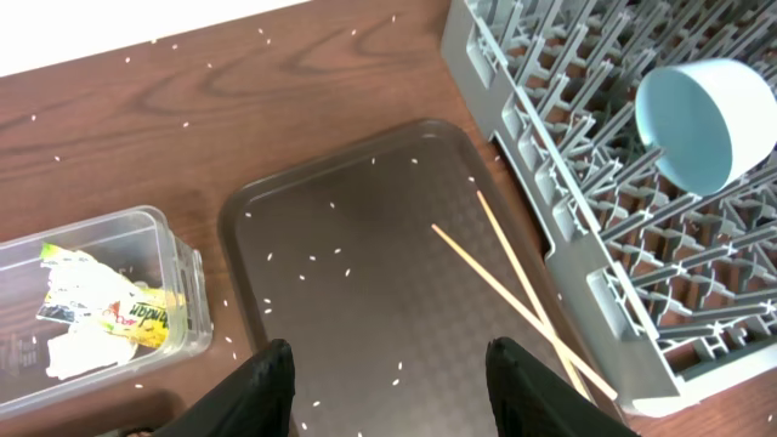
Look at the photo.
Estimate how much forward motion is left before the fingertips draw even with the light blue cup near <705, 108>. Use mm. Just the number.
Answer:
250
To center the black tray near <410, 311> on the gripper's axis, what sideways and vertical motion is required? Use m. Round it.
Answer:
0.02 to the right / 0.19 down
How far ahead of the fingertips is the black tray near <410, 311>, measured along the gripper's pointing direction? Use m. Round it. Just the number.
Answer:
0.25
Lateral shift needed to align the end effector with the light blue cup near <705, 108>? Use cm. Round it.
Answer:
25 to the right
